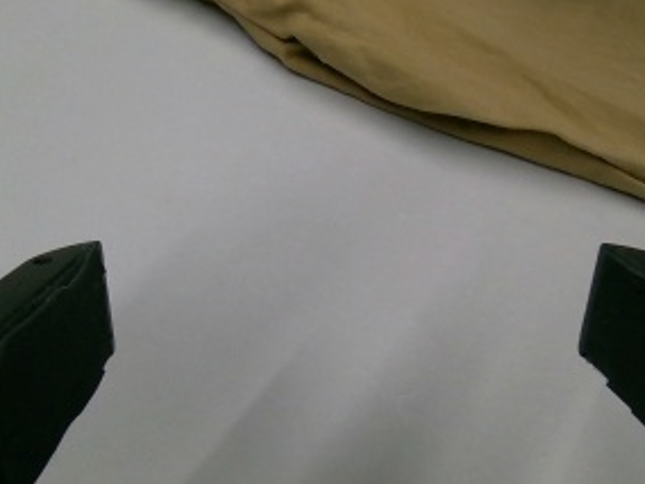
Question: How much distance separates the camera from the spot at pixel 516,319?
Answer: 159 millimetres

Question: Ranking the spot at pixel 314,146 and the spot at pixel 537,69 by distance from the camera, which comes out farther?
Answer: The spot at pixel 537,69

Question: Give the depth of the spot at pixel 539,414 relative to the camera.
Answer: 142 millimetres

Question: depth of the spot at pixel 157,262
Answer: 158 millimetres

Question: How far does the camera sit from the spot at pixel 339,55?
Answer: 197 millimetres

